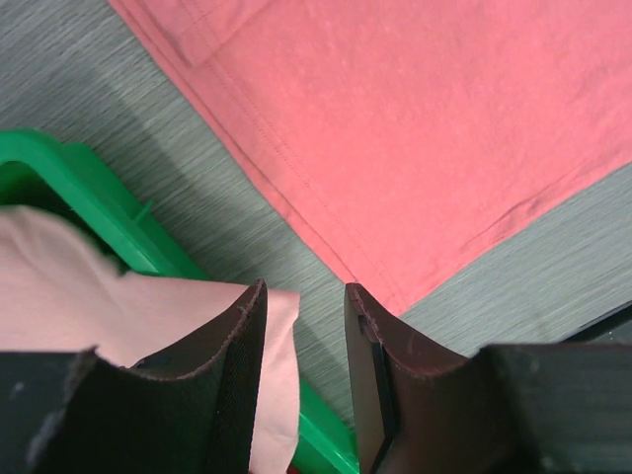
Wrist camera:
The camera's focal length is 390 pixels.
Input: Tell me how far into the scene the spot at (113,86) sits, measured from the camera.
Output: 20.6 centimetres, roughly.
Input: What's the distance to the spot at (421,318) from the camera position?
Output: Somewhere near 29.6 centimetres.
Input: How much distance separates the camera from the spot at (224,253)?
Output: It's about 25.4 centimetres away.
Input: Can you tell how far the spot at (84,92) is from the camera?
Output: The spot at (84,92) sits about 20.5 centimetres away.
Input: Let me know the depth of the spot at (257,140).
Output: It's 22.6 centimetres away.
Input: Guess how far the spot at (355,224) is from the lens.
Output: Around 25.6 centimetres.
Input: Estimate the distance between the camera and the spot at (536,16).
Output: Estimated at 21.6 centimetres.
